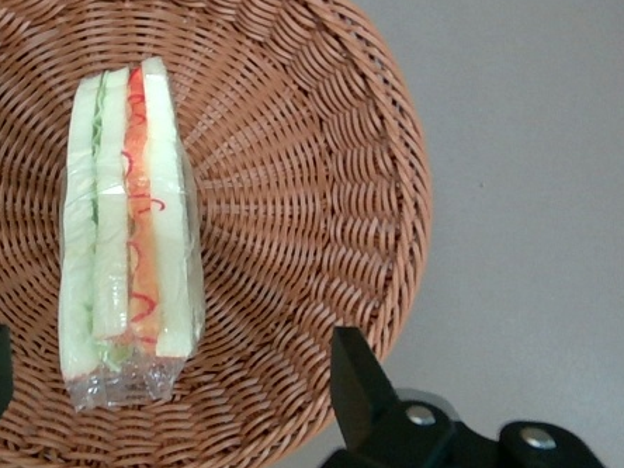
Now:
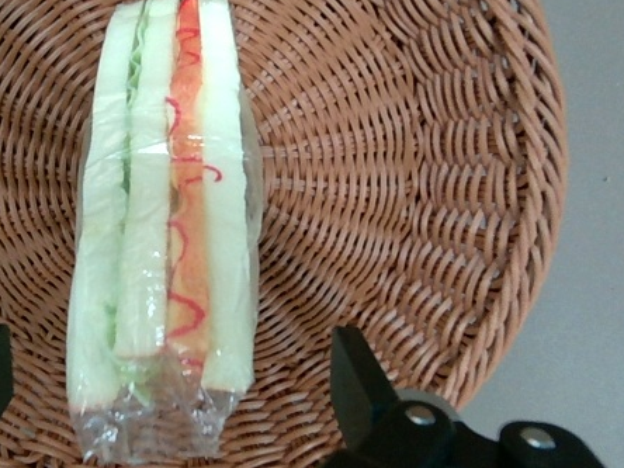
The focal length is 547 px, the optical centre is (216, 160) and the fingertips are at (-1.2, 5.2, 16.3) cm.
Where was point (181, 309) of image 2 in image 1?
[139, 302]
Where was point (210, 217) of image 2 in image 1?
[157, 236]
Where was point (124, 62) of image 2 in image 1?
[89, 125]
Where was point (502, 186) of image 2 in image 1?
[387, 197]
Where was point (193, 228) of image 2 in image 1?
[145, 245]
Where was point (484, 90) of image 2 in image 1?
[365, 125]
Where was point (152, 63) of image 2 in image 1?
[110, 125]
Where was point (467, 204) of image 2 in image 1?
[366, 213]
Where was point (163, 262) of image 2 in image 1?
[124, 269]
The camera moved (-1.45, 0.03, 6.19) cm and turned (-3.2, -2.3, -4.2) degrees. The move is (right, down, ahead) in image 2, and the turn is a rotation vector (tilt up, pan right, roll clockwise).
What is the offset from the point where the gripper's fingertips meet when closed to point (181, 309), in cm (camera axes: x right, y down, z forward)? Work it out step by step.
In image 1: (139, 302)
Lens distortion: small
Corrected for the turn = (139, 302) rotated by (3.2, 2.3, 4.2) degrees = (153, 264)
Parallax in y = 264 - 309 = -45 px
Pixels from centre = 264 - 160 = 104 px
Depth = (focal length * move down - pixels from centre * move ahead) / parallax = (547 * 0.03 - 104 * 6.19) / (-45) = (16.41 - 643.76) / (-45) = -627.35 / (-45) = 13.9 cm
Right of the camera = (x - centre x) * depth / focal length = (181 - 216) * 13.9 / 547 = -0.9 cm
Down from the camera = (y - centre y) * depth / focal length = (309 - 160) * 13.9 / 547 = 3.8 cm
From the fingertips = (right, down, depth) - fingertips = (-0.9, 3.8, 13.9) - (-1.2, 5.2, 16.3) = (0.3, -1.4, -2.4) cm
Between the fingers? maybe
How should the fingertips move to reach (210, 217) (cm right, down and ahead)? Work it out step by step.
In image 1: (157, 236)
Lens distortion: small
Corrected for the turn = (157, 236) rotated by (3.2, 2.3, 4.2) degrees = (175, 201)
Parallax in x = 175 - 210 = -35 px
Pixels from centre = 175 - 216 = -41 px
Depth = (focal length * move right - pixels from centre * move ahead) / parallax = (547 * (-1.45) - (-41) * 6.19) / (-35) = (-793.15 - (-253.79)) / (-35) = -539.36 / (-35) = 15.4 cm
Right of the camera = (x - centre x) * depth / focal length = (210 - 216) * 15.4 / 547 = -0.2 cm
Down from the camera = (y - centre y) * depth / focal length = (217 - 160) * 15.4 / 547 = 1.6 cm
From the fingertips = (right, down, depth) - fingertips = (-0.2, 1.6, 15.4) - (-1.2, 5.2, 16.3) = (1.0, -3.6, -0.9) cm
Between the fingers? no
